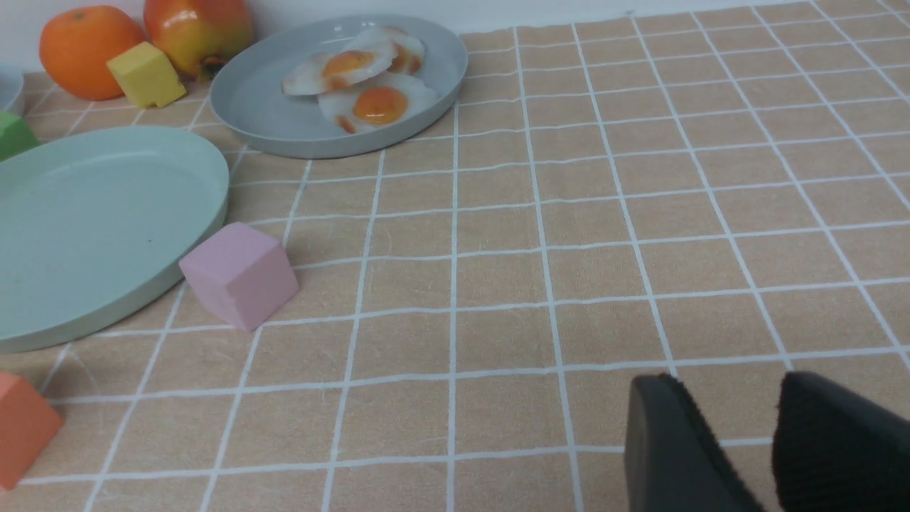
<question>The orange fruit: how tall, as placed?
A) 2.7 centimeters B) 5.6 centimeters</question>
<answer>B) 5.6 centimeters</answer>
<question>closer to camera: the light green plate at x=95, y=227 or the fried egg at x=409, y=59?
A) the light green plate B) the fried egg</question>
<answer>A) the light green plate</answer>
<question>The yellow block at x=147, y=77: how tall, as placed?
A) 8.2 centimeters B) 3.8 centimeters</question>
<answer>B) 3.8 centimeters</answer>
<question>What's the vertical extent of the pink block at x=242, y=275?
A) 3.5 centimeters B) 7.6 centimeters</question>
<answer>A) 3.5 centimeters</answer>
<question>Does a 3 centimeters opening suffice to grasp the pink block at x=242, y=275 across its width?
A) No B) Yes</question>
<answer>A) No</answer>
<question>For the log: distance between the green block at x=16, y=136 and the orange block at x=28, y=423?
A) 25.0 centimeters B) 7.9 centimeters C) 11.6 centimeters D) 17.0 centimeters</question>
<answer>A) 25.0 centimeters</answer>
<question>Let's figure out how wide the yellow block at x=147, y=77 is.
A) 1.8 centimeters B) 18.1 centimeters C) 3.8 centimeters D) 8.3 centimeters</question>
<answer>C) 3.8 centimeters</answer>
